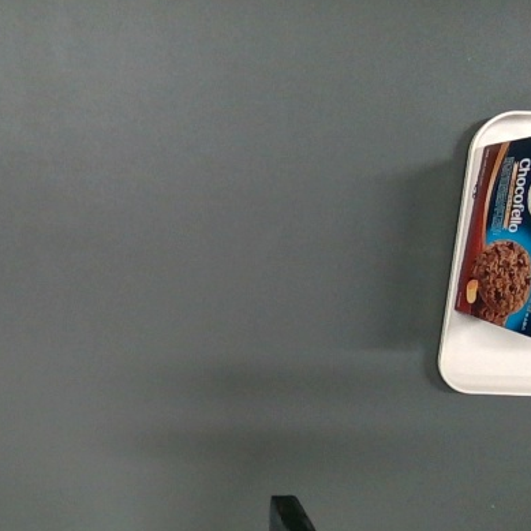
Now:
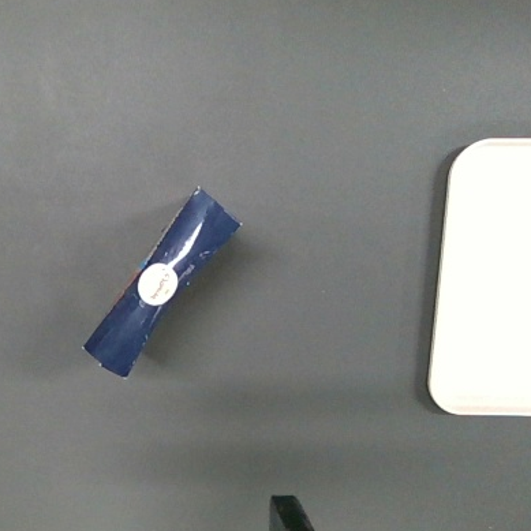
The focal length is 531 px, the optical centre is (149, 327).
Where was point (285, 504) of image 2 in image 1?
on the gripper
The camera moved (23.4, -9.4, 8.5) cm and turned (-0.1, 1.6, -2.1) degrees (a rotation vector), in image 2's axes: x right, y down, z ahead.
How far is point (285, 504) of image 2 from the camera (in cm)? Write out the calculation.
In image 1: it moves with the camera, so can't triangulate
Depth ~ 14.0 cm
